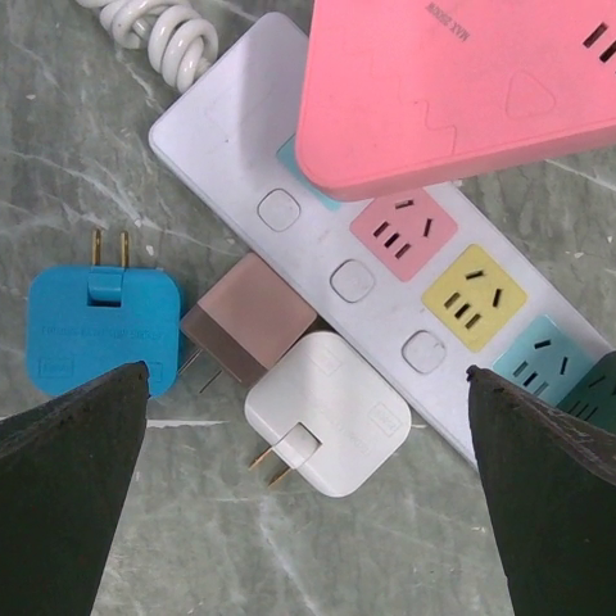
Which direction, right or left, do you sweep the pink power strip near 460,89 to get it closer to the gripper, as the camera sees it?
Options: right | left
left
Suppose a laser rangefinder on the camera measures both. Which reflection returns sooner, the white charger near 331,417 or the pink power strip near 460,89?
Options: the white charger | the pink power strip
the pink power strip
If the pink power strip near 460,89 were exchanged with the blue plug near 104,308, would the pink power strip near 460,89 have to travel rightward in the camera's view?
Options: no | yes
no
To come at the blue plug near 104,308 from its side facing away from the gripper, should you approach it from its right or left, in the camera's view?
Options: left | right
left
